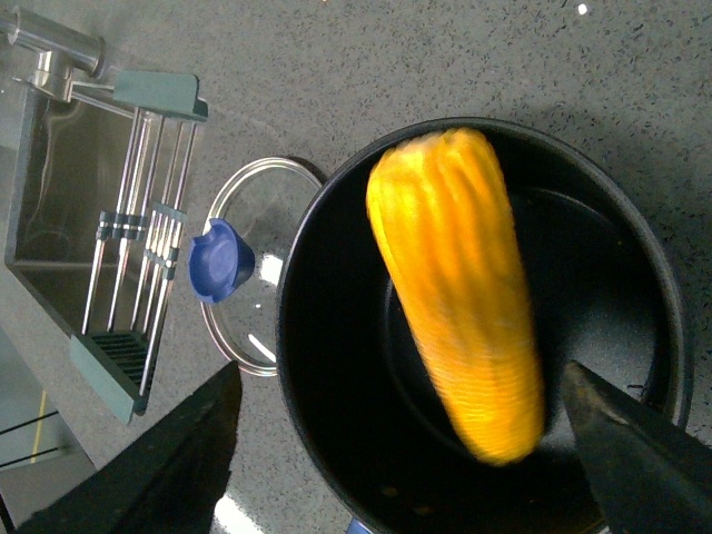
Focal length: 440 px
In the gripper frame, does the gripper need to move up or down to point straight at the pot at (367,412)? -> You'd move down.
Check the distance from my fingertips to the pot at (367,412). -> That's about 0.143 meters.
